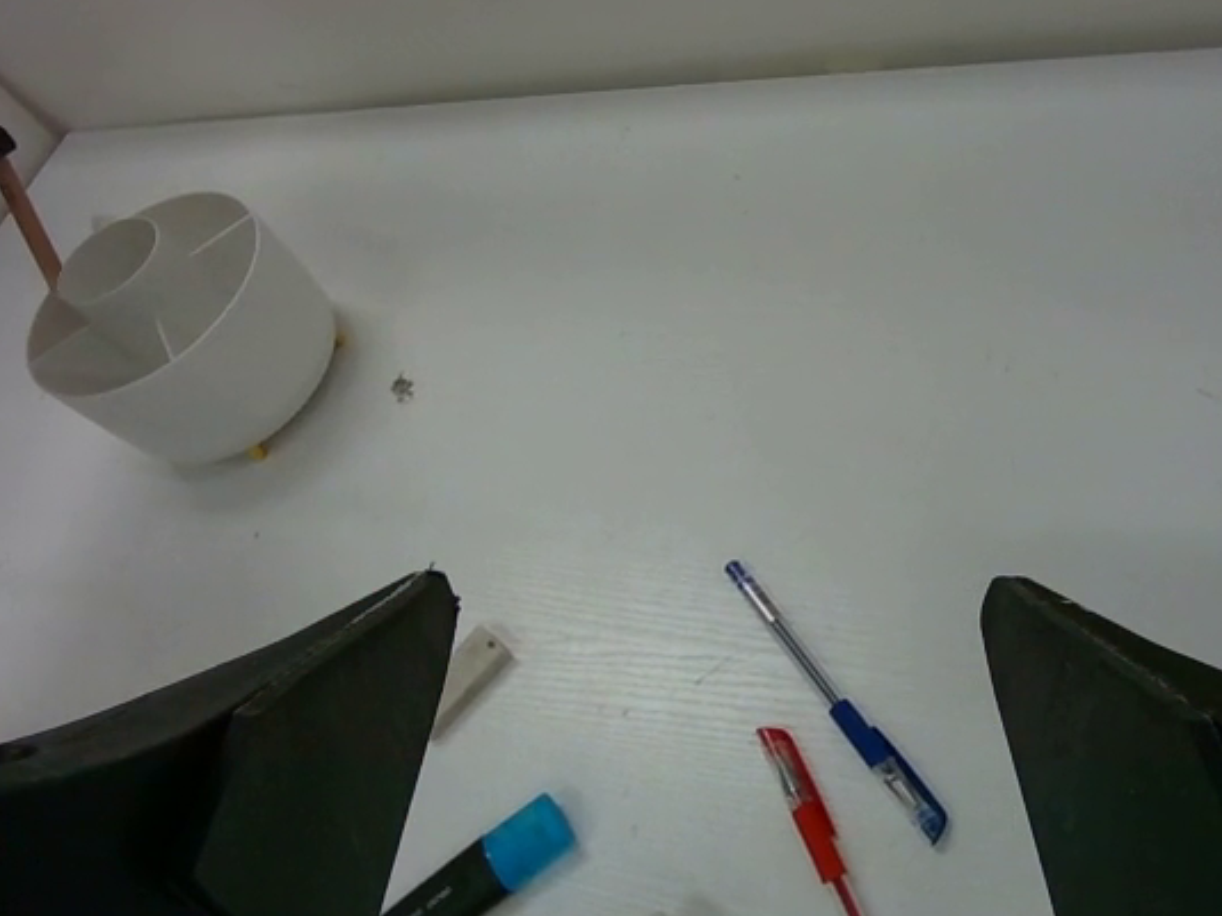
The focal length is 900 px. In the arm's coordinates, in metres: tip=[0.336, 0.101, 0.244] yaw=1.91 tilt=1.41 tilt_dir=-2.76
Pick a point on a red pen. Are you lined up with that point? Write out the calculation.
Red pen: at (807, 809)
Going straight down, the gripper lands at: (870, 839)
Offset right in the picture ~ -0.023 m
Offset up in the picture ~ 0.010 m
Picture right, in the arm's axes = (cos(yaw), sin(yaw)) = (cos(1.91), sin(1.91)) = (-0.333, 0.943)
Picture up, in the arm's axes = (-sin(yaw), cos(yaw)) = (-0.943, -0.333)
Move = offset right * picture right + offset up * picture up = -0.023 * (-0.333, 0.943) + 0.010 * (-0.943, -0.333) = (-0.002, -0.025) m
New position = tip + move = (0.336, 0.101) + (-0.002, -0.025) = (0.334, 0.076) m
Length of the move = sqrt((-0.002)**2 + (-0.025)**2) = 0.025 m
Lined up (within 0.02 m)? 0.025 >= 0.02, so no
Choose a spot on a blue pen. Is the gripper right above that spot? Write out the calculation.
Blue pen: at (885, 759)
Going straight down, the gripper lands at: (870, 839)
Offset right in the picture ~ 0.009 m
Offset up in the picture ~ 0.029 m
Picture right, in the arm's axes = (cos(yaw), sin(yaw)) = (cos(1.91), sin(1.91)) = (-0.333, 0.943)
Picture up, in the arm's axes = (-sin(yaw), cos(yaw)) = (-0.943, -0.333)
Move = offset right * picture right + offset up * picture up = 0.009 * (-0.333, 0.943) + 0.029 * (-0.943, -0.333) = (-0.030, -0.001) m
New position = tip + move = (0.336, 0.101) + (-0.030, -0.001) = (0.306, 0.100) m
Length of the move = sqrt((-0.030)**2 + (-0.001)**2) = 0.030 m
Lined up (within 0.02 m)? 0.030 >= 0.02, so no
